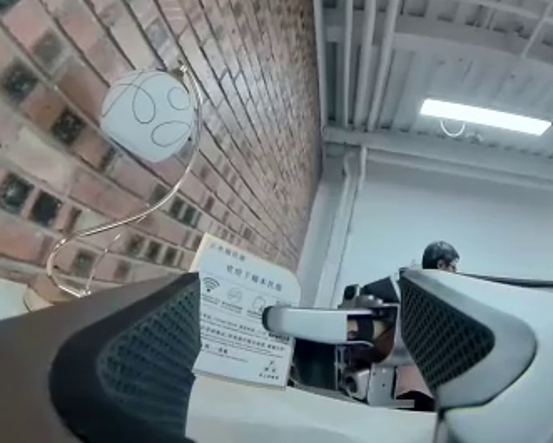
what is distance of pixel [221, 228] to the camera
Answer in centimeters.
~91.0cm
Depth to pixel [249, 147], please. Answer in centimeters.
~94.5cm
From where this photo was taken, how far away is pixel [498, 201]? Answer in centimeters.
~266.2cm
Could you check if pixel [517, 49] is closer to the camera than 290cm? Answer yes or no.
yes
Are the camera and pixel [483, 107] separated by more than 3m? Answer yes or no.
no
